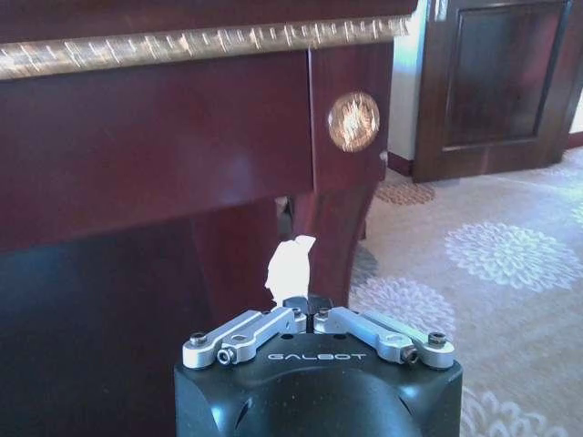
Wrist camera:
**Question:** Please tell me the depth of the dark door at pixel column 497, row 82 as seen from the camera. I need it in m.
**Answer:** approximately 1.70 m

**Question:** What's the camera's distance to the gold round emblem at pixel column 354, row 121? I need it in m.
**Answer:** approximately 0.28 m

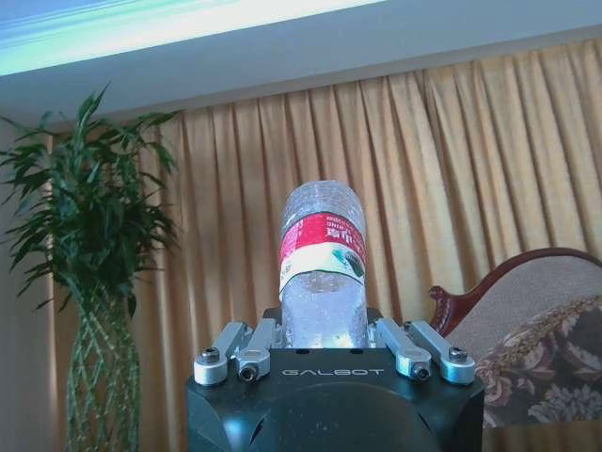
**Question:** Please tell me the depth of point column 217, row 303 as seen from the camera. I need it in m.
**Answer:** approximately 2.37 m

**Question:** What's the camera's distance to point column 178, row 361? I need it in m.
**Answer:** approximately 2.33 m

